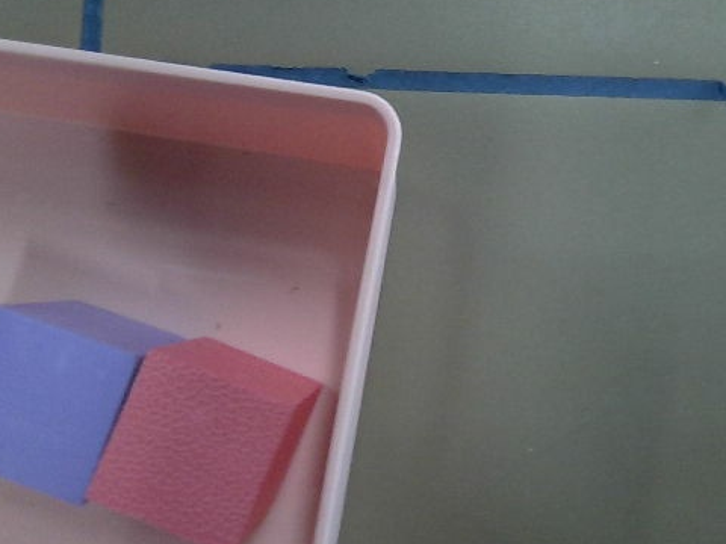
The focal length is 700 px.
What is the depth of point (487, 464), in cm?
33.2
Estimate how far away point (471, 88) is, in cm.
34.1
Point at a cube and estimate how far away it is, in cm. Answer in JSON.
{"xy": [195, 461], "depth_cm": 26.9}
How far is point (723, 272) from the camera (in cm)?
33.7
